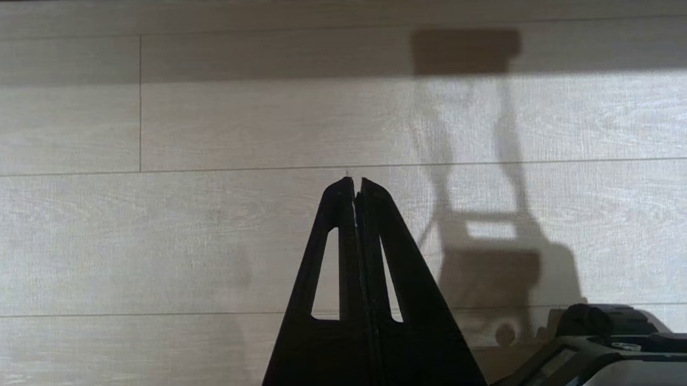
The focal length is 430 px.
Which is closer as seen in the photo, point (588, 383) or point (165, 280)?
point (588, 383)

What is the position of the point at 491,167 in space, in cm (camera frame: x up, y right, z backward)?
(3.4, 20.0, -59.5)

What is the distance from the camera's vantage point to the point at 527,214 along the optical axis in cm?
59.2

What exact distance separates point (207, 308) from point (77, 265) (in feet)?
0.63

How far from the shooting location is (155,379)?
0.56 meters

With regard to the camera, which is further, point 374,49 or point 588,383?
point 374,49

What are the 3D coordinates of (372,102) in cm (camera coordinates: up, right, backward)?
(12.5, 3.9, -59.6)

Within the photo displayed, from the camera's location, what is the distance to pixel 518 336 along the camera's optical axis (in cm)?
58.0

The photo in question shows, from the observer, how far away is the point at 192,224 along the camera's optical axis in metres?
0.57

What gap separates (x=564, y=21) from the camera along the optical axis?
0.61 m

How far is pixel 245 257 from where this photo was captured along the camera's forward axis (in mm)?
574

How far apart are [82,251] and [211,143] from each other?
0.24 meters

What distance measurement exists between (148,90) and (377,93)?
1.046 feet

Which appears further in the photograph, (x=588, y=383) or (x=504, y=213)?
(x=504, y=213)

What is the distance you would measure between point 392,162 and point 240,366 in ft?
1.14

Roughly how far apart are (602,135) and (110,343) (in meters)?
0.73

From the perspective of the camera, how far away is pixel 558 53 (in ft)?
1.99

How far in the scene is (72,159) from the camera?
22.72 inches

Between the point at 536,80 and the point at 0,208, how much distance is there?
767 mm

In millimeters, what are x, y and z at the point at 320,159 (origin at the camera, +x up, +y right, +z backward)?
(46, -32, -588)

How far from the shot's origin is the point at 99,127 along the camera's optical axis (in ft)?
1.91
